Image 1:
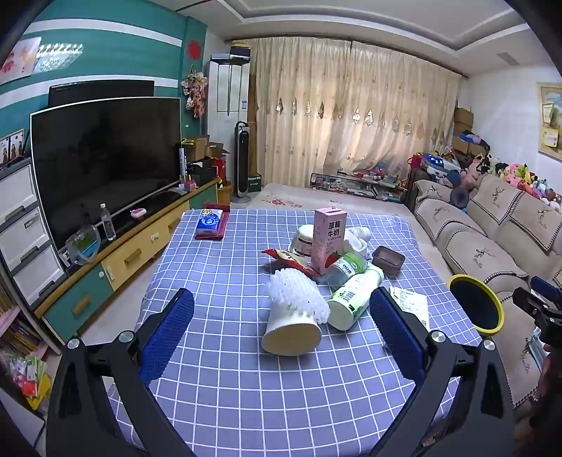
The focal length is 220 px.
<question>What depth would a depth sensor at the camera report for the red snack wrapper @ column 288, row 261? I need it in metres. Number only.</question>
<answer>0.37</answer>
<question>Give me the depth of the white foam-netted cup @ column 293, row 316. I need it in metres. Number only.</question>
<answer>0.24</answer>
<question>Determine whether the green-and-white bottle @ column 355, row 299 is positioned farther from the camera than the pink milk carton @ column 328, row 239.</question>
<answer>No.</answer>
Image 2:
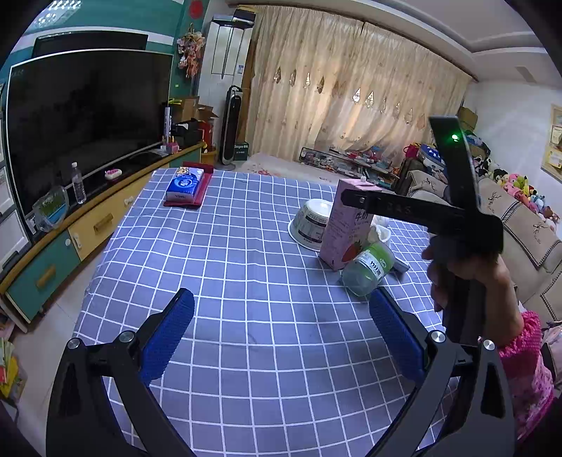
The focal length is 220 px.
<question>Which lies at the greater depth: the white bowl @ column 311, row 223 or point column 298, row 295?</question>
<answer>white bowl @ column 311, row 223</answer>
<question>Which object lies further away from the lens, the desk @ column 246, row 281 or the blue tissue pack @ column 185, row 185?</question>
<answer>blue tissue pack</answer>
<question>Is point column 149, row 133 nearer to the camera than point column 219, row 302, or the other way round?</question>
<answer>point column 219, row 302</answer>
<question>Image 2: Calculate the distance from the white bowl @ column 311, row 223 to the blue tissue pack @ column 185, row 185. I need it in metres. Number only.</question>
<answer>0.22</answer>
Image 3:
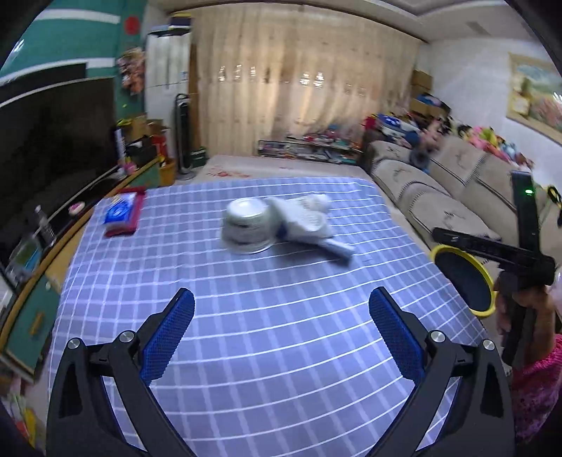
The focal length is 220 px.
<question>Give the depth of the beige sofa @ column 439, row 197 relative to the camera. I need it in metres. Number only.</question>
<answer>1.23</answer>
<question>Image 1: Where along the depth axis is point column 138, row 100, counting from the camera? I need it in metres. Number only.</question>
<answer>1.16</answer>
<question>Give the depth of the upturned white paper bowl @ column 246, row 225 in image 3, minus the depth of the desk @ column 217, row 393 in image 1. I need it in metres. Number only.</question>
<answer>0.09</answer>
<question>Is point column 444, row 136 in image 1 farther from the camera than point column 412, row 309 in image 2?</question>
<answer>Yes.</answer>
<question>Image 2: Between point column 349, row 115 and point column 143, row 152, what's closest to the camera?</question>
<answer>point column 143, row 152</answer>
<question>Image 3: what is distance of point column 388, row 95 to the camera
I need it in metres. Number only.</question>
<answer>2.22</answer>
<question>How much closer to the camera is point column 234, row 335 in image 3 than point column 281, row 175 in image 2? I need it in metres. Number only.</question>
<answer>1.82</answer>
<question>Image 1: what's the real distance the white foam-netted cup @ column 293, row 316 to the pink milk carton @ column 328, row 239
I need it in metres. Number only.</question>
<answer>0.18</answer>
